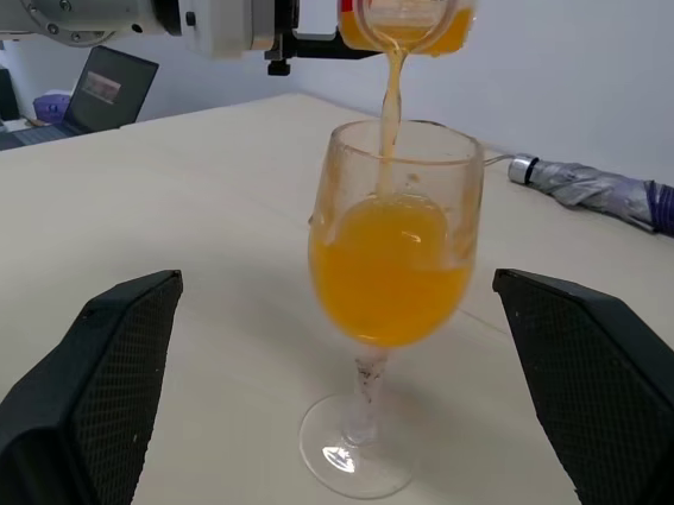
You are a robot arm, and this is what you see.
**The drink at column 388, row 278 width? Use a full sentence.**
The drink at column 388, row 278 measures 5.7 cm across.

**Distance of the drink at column 388, row 278 from the lens? Use a full sentence.**
The z-distance from the camera to the drink at column 388, row 278 is 17.3 cm.

**please estimate depth for the bottle
Use a full sentence.**
Judging by eye, the bottle is 17.4 cm from the camera.

**How far from the stem at column 361, row 418 is the bottle at column 414, row 1? Use a full sentence.**
The vector from the bottle at column 414, row 1 to the stem at column 361, row 418 has a length of 20.4 cm.

